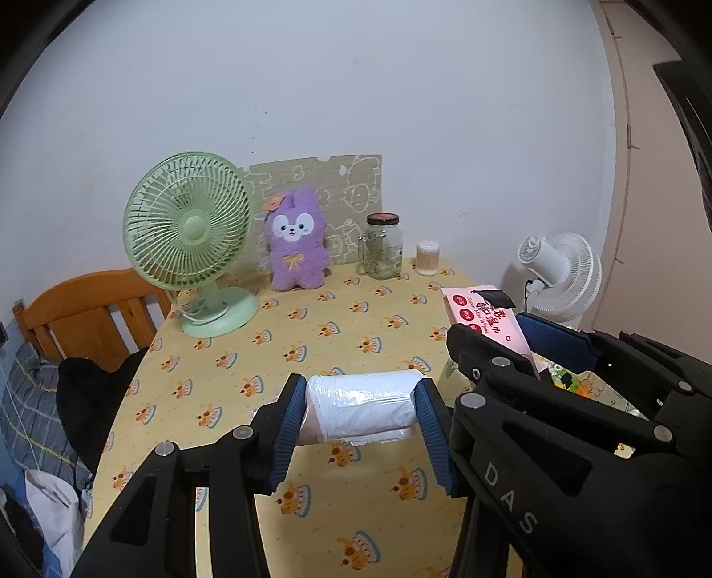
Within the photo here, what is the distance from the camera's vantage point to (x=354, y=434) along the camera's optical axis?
10.5 centimetres

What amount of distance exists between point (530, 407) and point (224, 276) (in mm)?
712

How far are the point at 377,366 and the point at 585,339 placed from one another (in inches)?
12.15

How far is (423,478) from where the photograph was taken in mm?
235

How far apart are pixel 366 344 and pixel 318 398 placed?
0.322 m

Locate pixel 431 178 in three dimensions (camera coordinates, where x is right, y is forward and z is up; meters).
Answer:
(0.187, 0.631, 0.340)

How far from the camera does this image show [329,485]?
234mm

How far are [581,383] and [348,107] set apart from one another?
68.1cm

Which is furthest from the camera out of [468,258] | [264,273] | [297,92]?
[468,258]

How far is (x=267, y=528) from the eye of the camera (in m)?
0.187

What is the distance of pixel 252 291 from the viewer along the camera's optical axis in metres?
0.595

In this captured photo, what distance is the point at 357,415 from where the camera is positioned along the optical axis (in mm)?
104

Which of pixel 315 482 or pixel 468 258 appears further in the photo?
pixel 468 258

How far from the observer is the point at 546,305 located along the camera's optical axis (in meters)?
0.675

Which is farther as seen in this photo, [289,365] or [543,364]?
[289,365]

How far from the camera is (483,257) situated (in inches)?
30.81

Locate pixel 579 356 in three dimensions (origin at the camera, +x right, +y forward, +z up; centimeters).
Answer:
(10.0, 9.4, -2.1)
